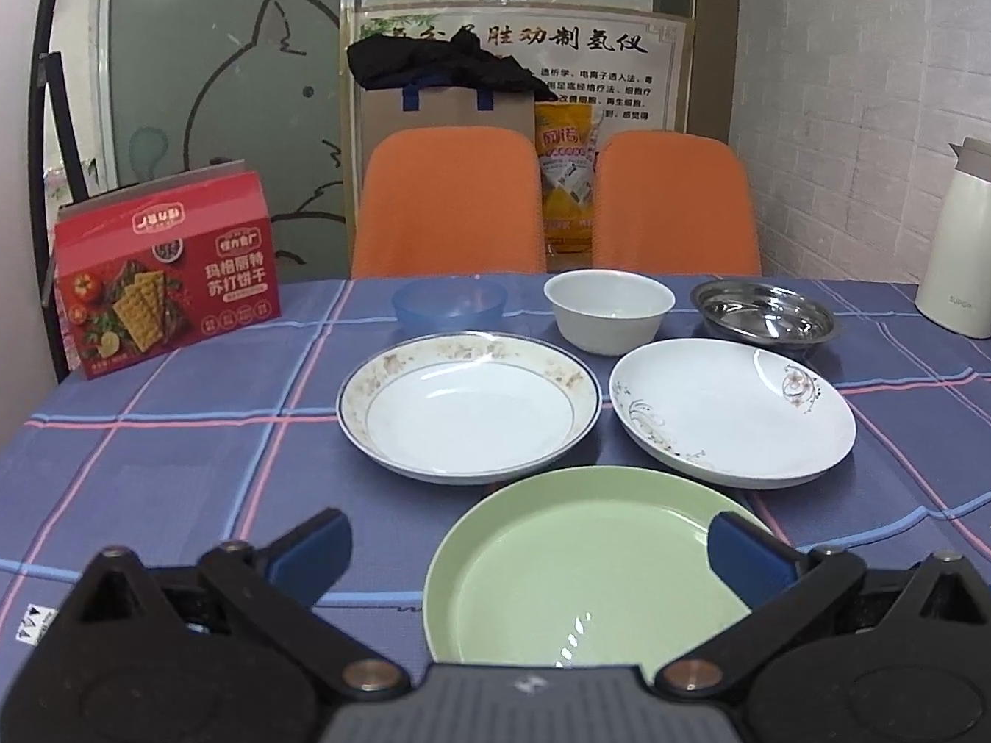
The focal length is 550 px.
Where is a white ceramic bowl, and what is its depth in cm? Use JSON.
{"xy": [610, 326], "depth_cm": 43.7}
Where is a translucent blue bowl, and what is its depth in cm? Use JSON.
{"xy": [417, 316], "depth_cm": 44.0}
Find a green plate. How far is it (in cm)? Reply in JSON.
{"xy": [581, 565], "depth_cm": 27.0}
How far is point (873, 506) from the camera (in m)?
0.303
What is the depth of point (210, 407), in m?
0.380
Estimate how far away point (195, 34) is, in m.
1.117
